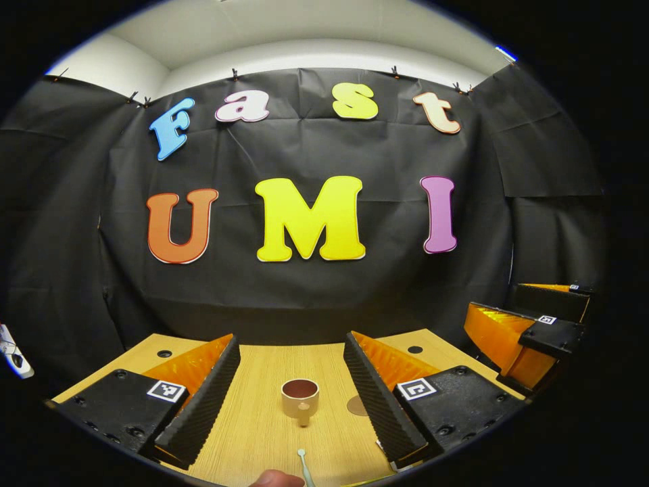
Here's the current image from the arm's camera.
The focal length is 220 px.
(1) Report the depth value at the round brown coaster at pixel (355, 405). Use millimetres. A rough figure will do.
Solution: 338 millimeters
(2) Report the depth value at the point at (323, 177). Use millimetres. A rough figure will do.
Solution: 655 millimeters
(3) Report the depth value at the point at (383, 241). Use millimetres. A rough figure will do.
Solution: 669 millimeters
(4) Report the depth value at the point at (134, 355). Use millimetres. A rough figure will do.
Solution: 371 millimeters
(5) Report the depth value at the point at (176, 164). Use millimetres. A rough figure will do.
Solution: 589 millimeters
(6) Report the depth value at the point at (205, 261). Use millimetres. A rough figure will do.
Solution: 589 millimeters
